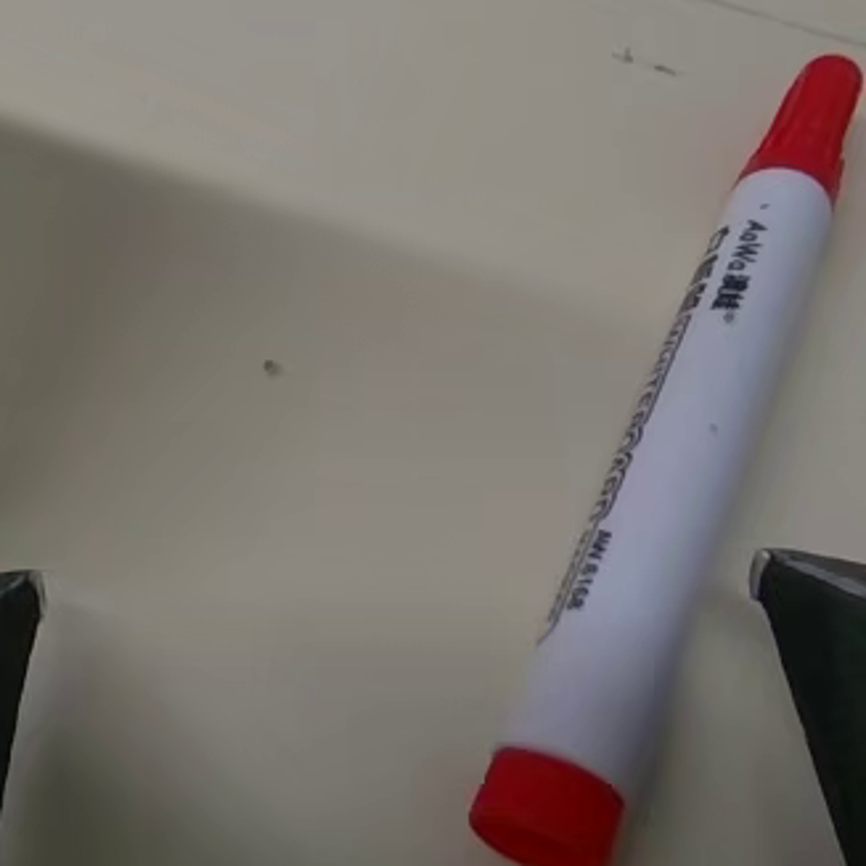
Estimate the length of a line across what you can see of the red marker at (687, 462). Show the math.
True span ≈ 1.4 cm
Endpoints: (622, 437), (738, 483)
Span in the image = √((738 - 622)² + (483 - 437)²) = 125 px
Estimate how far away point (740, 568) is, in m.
0.121
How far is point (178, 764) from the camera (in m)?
0.107
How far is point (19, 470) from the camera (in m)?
0.125
